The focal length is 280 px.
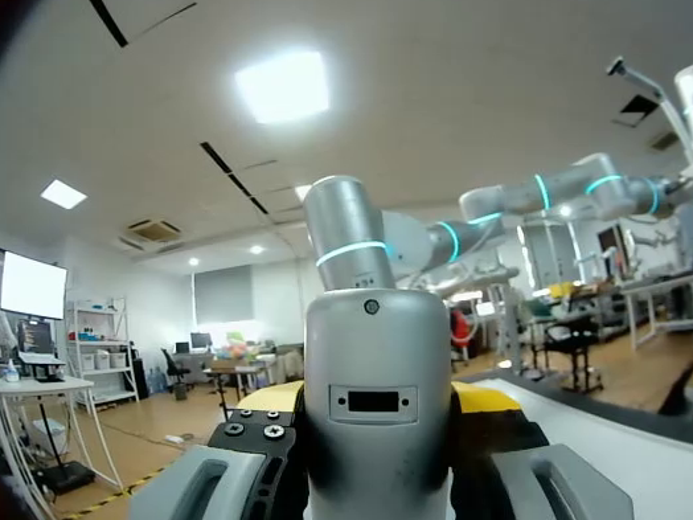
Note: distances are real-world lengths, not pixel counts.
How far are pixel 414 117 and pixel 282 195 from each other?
74.50 inches

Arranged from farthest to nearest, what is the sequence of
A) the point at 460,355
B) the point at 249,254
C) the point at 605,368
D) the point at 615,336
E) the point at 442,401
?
the point at 249,254 > the point at 460,355 > the point at 615,336 > the point at 605,368 > the point at 442,401

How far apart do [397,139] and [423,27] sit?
1311mm

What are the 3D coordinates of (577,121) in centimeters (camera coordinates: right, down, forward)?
(248.8, -160.0, 203.0)

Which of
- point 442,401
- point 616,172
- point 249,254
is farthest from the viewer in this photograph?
point 249,254

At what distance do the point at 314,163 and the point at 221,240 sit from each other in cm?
235.3

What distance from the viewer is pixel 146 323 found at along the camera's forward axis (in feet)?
13.57

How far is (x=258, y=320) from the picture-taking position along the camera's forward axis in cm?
489.5

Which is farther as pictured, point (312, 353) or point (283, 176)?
point (283, 176)

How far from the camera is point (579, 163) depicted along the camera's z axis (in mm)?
546

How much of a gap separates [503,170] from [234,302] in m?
5.04

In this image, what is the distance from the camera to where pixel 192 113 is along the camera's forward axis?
1.78m

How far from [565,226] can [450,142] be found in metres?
3.25

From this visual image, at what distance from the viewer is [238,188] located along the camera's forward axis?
307.0cm

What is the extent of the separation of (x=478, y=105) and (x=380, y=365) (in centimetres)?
272.1

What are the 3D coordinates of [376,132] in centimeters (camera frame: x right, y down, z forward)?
(25.6, -121.3, 247.3)

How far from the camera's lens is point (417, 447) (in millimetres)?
67

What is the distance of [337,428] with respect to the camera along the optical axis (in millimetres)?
73

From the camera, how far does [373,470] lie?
6.6 centimetres

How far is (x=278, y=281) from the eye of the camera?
5.08 m

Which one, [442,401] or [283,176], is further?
[283,176]

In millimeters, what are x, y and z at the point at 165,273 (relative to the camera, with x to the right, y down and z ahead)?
(-3706, 245, 4861)

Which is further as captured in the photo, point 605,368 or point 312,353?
point 605,368
